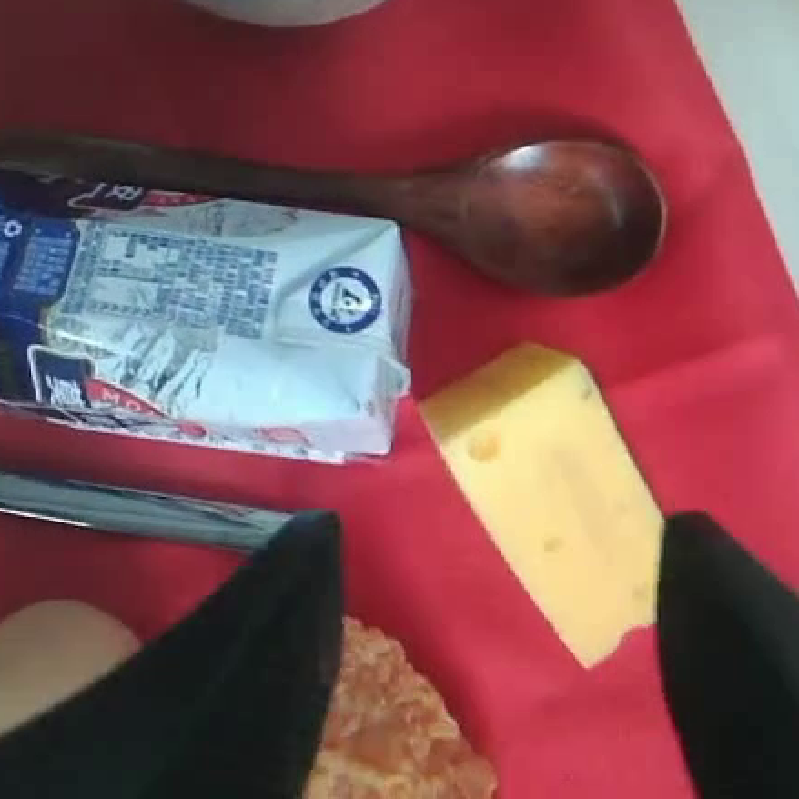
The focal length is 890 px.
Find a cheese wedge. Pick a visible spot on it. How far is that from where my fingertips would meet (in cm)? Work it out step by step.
Where the fingertips would meet: pixel (508, 578), depth ≈ 12.0 cm
Cheese wedge: pixel (546, 490), depth ≈ 18.6 cm
Forward = object depth − fingertip depth = 18.6 − 12.0 = 6.6 cm
Right of the fingertips ≈ 0.9 cm
Down from the fingertips ≈ 0.0 cm
Distance = √(forward² + right² + down²) = √(6.6² + 0.9² + 0.0²) = 6.7 cm
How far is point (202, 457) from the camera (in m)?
0.214
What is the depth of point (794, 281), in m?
0.233
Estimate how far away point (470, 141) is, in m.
0.233
